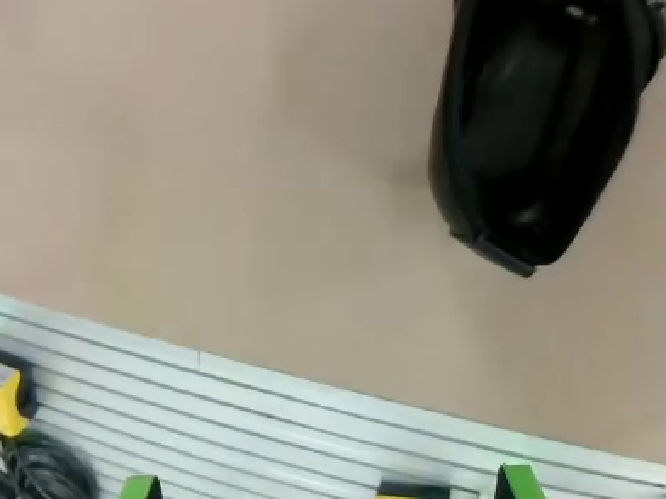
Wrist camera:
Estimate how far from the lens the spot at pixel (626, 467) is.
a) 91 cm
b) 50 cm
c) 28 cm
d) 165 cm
b
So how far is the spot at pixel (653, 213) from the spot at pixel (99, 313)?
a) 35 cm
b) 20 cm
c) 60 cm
a
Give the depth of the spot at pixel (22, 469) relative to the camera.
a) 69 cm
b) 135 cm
a
